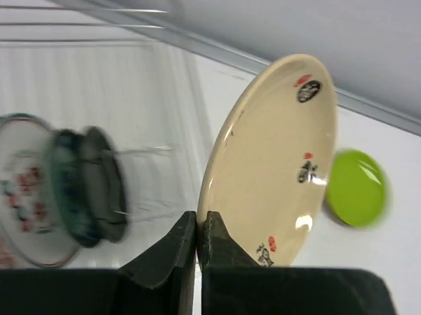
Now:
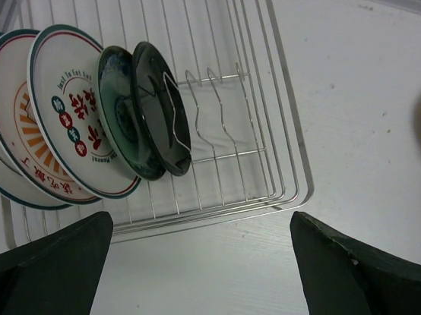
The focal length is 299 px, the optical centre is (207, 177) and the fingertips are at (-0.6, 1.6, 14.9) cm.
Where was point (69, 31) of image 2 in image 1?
[23, 118]
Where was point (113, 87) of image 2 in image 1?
[60, 164]
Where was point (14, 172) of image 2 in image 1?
out of view
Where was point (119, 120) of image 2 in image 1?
[64, 193]
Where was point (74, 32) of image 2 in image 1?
[28, 118]
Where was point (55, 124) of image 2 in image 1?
[2, 206]
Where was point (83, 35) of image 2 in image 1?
[35, 119]
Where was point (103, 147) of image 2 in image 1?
[48, 219]
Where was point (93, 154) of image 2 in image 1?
[38, 227]
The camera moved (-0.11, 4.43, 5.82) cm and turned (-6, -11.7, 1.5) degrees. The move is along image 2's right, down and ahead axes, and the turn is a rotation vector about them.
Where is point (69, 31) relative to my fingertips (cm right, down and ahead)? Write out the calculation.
Same point in image 1: (23, 118)
Lens distortion: small
With the camera's turn undone = (23, 118) rotated by (6, 11.7, -1.5) degrees = (94, 96)
Disparity in y = 96 - 31 = 65 px
Pixels from centre = 96 - 177 = -81 px
Depth = (focal length * move down - pixels from centre * move ahead) / disparity = (299 * 4.43 - (-81) * 5.82) / 65 = (1324.57 - (-471.42)) / 65 = 1795.99 / 65 = 27.6 cm
Right of the camera = (x - centre x) * depth / focal length = (69 - 207) * 27.6 / 299 = -12.7 cm
Down from the camera = (y - centre y) * depth / focal length = (31 - 177) * 27.6 / 299 = -13.5 cm
Offset = (right, down, depth) - fingertips = (-12.7, -13.5, 27.6) - (-0.6, 1.6, 14.9) = (-12.1, -15.1, 12.7) cm
If I closed now, would that point be between the fingertips? no
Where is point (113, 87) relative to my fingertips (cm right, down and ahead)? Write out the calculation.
Same point in image 1: (60, 164)
Lens distortion: small
With the camera's turn undone = (60, 164) rotated by (6, 11.7, -1.5) degrees = (128, 137)
Disparity in y = 137 - 87 = 50 px
Pixels from centre = 137 - 177 = -40 px
Depth = (focal length * move down - pixels from centre * move ahead) / disparity = (299 * 4.43 - (-40) * 5.82) / 50 = (1324.57 - (-232.8)) / 50 = 1557.37 / 50 = 31.1 cm
Right of the camera = (x - centre x) * depth / focal length = (113 - 207) * 31.1 / 299 = -9.8 cm
Down from the camera = (y - centre y) * depth / focal length = (87 - 177) * 31.1 / 299 = -9.4 cm
Offset = (right, down, depth) - fingertips = (-9.8, -9.4, 31.1) - (-0.6, 1.6, 14.9) = (-9.2, -11.0, 16.2) cm
If I closed now, would that point be between the fingertips? no
